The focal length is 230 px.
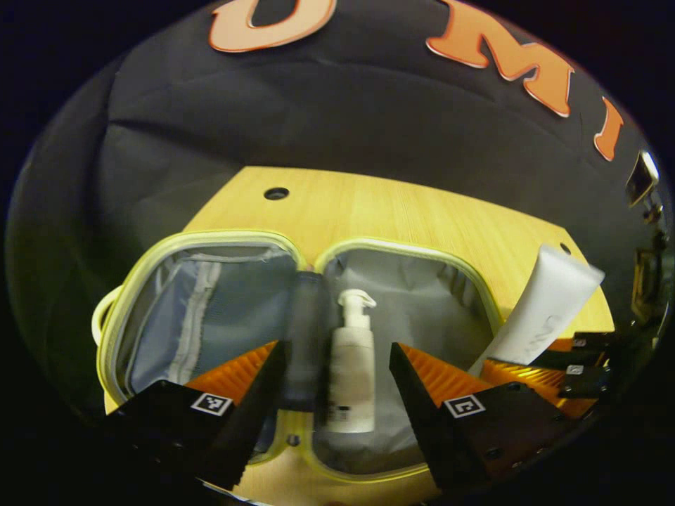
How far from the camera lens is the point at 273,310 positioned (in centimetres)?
23.0

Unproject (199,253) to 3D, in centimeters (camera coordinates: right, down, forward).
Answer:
(-19.5, 0.0, 27.5)

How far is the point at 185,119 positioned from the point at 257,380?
0.628 meters

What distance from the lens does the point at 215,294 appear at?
9.69 inches

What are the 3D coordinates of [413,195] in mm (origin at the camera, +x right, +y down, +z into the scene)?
(191, -166, 532)

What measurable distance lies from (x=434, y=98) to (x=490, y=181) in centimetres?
30.3

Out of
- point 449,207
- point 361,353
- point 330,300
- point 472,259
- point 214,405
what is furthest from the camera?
point 449,207

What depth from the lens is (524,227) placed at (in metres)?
0.492

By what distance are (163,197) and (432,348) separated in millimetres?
793

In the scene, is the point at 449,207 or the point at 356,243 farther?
the point at 449,207

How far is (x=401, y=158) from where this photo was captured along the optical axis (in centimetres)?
48.4

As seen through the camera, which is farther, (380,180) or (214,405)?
(380,180)

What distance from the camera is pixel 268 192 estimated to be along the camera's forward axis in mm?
490

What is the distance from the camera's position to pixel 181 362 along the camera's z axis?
6.80 inches

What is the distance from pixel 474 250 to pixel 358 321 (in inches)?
13.01

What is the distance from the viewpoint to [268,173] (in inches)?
21.78

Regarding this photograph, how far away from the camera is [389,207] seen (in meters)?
0.484

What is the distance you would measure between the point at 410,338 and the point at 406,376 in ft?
0.514

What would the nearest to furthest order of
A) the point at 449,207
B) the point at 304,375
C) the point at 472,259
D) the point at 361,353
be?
the point at 304,375 → the point at 361,353 → the point at 472,259 → the point at 449,207

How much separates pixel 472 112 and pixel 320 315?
1.719 feet

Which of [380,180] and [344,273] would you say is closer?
[344,273]

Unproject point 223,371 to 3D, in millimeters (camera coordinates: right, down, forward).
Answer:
(-60, 70, 91)

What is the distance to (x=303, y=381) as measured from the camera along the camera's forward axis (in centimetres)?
15.3
